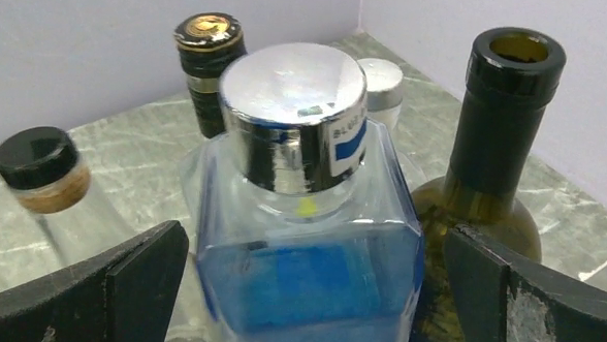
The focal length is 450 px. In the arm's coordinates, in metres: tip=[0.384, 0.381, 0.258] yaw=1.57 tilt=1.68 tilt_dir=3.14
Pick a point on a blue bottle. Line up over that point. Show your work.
Blue bottle: pixel (310, 245)
Going straight down, the gripper lands at: (315, 234)
Gap right in the picture ≈ 0.001 m
Gap up in the picture ≈ -0.026 m
Picture right, in the arm's axes = (cos(yaw), sin(yaw)) = (cos(1.57), sin(1.57)) = (0.001, 1.000)
Picture up, in the arm's axes = (-sin(yaw), cos(yaw)) = (-1.000, 0.001)
Move = gap right × picture right + gap up × picture up = 0.001 × (0.001, 1.000) + (-0.026) × (-1.000, 0.001) = (0.026, 0.001) m
Target = tip + move = (0.384, 0.381) + (0.026, 0.001) = (0.410, 0.382) m
Length of the move = √(0.026² + 0.001²) = 0.026 m
Lined up already (within 0.02 m)? 0.026 ≥ 0.02, so no
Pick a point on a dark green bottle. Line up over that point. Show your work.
Dark green bottle: pixel (516, 57)
Going straight down, the gripper lands at: (315, 234)
Gap right in the picture ≈ 0.070 m
Gap up in the picture ≈ 0.046 m
Picture right, in the arm's axes = (cos(yaw), sin(yaw)) = (cos(1.57), sin(1.57)) = (0.001, 1.000)
Picture up, in the arm's axes = (-sin(yaw), cos(yaw)) = (-1.000, 0.001)
Move = gap right × picture right + gap up × picture up = 0.070 × (0.001, 1.000) + 0.046 × (-1.000, 0.001) = (-0.046, 0.070) m
Target = tip + move = (0.384, 0.381) + (-0.046, 0.070) = (0.338, 0.451) m
Length of the move = √((-0.046)² + 0.070²) = 0.084 m
Lined up already (within 0.02 m)? 0.084 ≥ 0.02, so no
